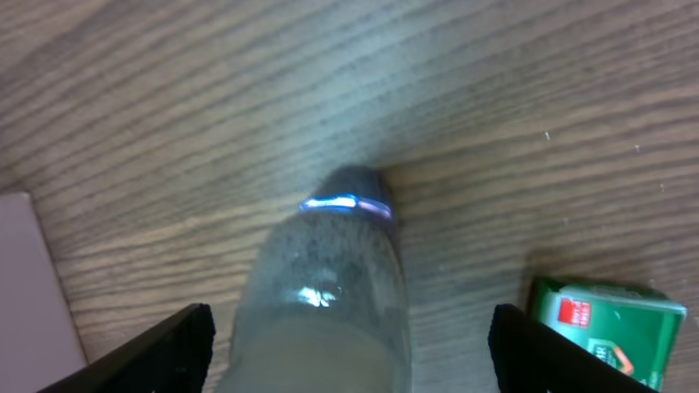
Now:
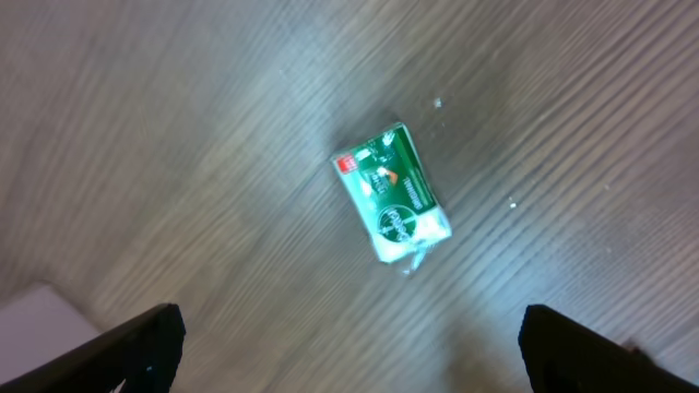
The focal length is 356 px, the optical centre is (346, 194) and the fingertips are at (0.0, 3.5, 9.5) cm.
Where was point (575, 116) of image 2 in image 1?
out of view
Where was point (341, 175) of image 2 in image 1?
[554, 323]
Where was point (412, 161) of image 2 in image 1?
[662, 365]
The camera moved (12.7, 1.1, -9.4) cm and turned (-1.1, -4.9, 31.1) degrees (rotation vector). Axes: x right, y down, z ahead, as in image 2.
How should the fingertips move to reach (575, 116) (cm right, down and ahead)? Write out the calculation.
Match in image 1: out of view, so can't triangulate
Estimated depth ~ 25.4 cm
Right of the camera ~ 16.5 cm
Down from the camera ~ -5.7 cm
Offset = (right, down, depth) - fingertips = (16.5, -5.7, 25.4) - (0.0, 3.5, 9.5) = (16.5, -9.2, 15.9) cm
Would closing now pinch that exact spot? no
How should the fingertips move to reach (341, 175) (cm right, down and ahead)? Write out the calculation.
Match in image 1: (554, 323)
Lens distortion: small
Corrected for the turn = (554, 323) rotated by (1.1, 4.9, -31.1) degrees = (633, 182)
Parallax in x = 633 - 341 = 292 px
Pixels from centre = 633 - 346 = 287 px
Depth = (focal length * move right - pixels from centre * move ahead) / parallax = (356 * 12.7 - 287 * (-9.4)) / 292 = (4521.2 - (-2697.8)) / 292 = 7219 / 292 = 24.7 cm
Right of the camera = (x - centre x) * depth / focal length = (341 - 346) * 24.7 / 356 = -0.3 cm
Down from the camera = (y - centre y) * depth / focal length = (175 - 194) * 24.7 / 356 = -1.3 cm
Offset = (right, down, depth) - fingertips = (-0.3, -1.3, 24.7) - (0.0, 3.5, 9.5) = (-0.3, -4.8, 15.2) cm
Would closing now pinch that exact spot? no
